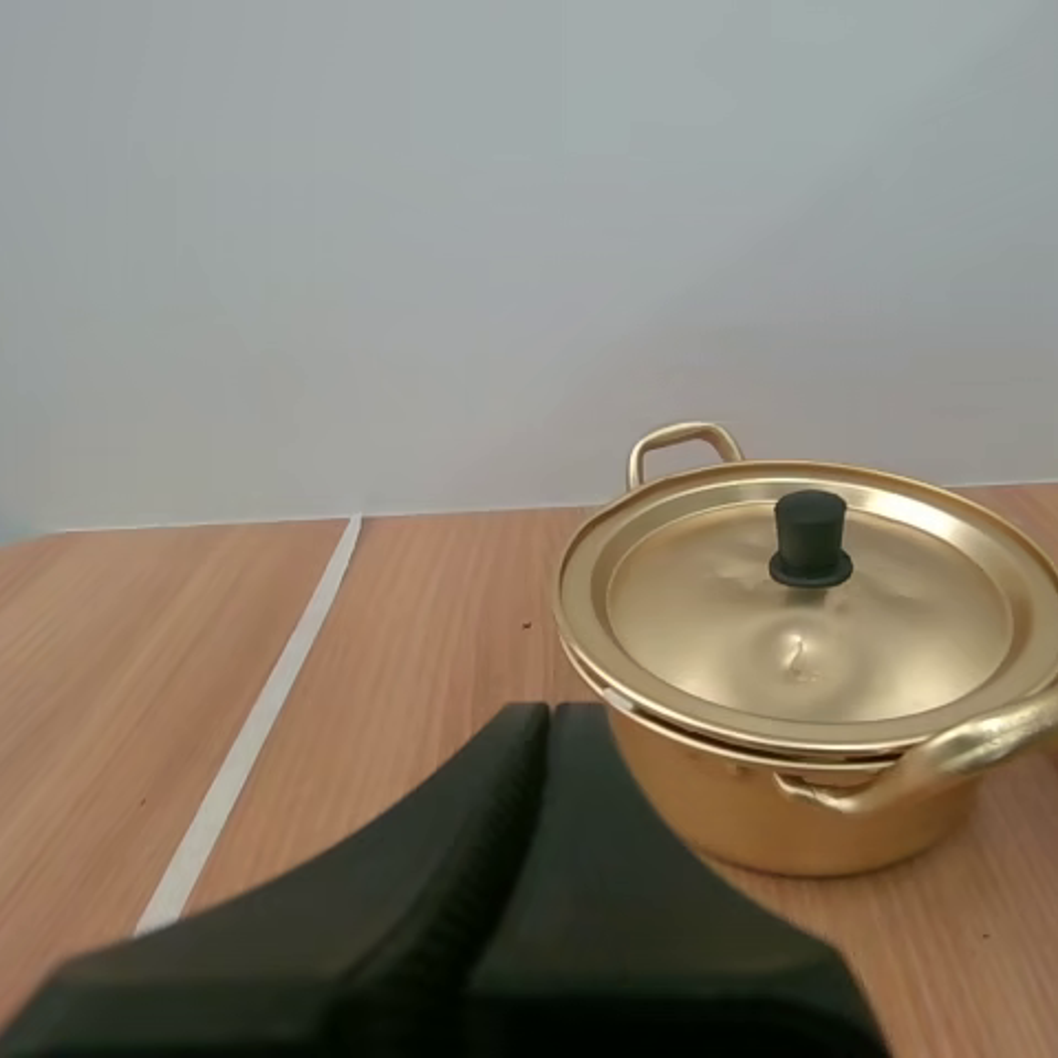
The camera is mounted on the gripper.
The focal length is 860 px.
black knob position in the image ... 807,538
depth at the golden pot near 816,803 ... 23 cm
